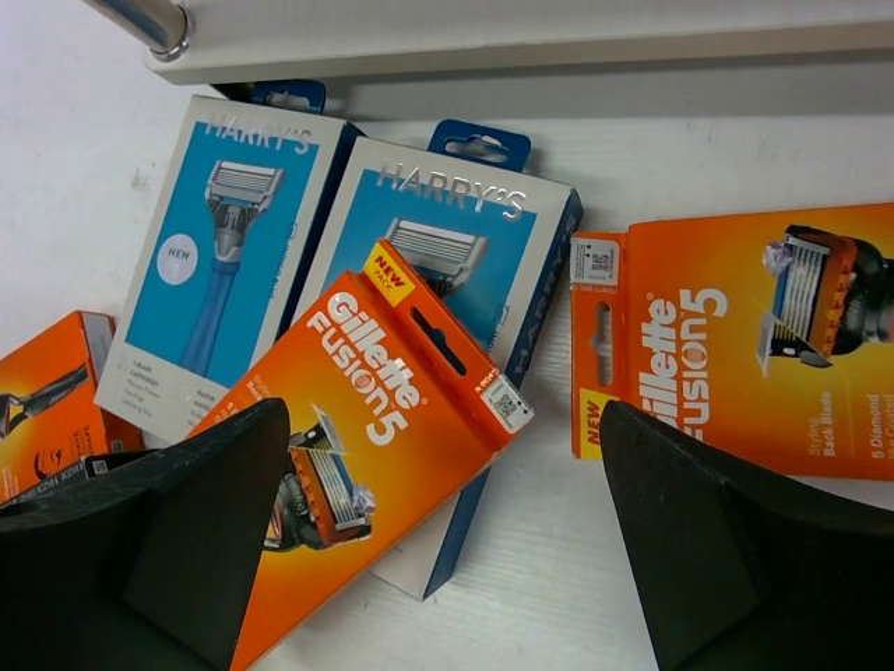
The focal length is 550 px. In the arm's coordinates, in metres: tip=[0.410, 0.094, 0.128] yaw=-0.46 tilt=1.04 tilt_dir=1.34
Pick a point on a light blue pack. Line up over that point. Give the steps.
Light blue pack: pixel (253, 175)
Where the gripper would land: (498, 404)
Offset right in the picture ≈ -0.140 m
Offset up in the picture ≈ 0.121 m
Picture right, in the arm's axes = (cos(yaw), sin(yaw)) = (cos(-0.46), sin(-0.46)) = (0.896, -0.444)
Picture up, in the arm's axes = (-sin(yaw), cos(yaw)) = (0.444, 0.896)
Move = offset right * picture right + offset up * picture up = -0.140 * (0.896, -0.444) + 0.121 * (0.444, 0.896) = (-0.072, 0.171) m
Target = tip + move = (0.410, 0.094) + (-0.072, 0.171) = (0.338, 0.265) m
Distance to move = sqrt((-0.072)^2 + 0.171^2) = 0.186 m
Lined up already (within 0.02 m)? 0.186 >= 0.02, so no
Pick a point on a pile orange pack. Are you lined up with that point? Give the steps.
Pile orange pack: pixel (743, 327)
Where the gripper would land: (498, 404)
Offset right in the picture ≈ 0.090 m
Offset up in the picture ≈ 0.030 m
Picture right, in the arm's axes = (cos(yaw), sin(yaw)) = (cos(-0.46), sin(-0.46)) = (0.896, -0.444)
Picture up, in the arm's axes = (-sin(yaw), cos(yaw)) = (0.444, 0.896)
Move = offset right * picture right + offset up * picture up = 0.090 * (0.896, -0.444) + 0.030 * (0.444, 0.896) = (0.094, -0.013) m
Target = tip + move = (0.410, 0.094) + (0.094, -0.013) = (0.504, 0.081) m
Distance to move = sqrt(0.094^2 + (-0.013)^2) = 0.095 m
Lined up (within 0.02 m)? 0.095 >= 0.02, so no
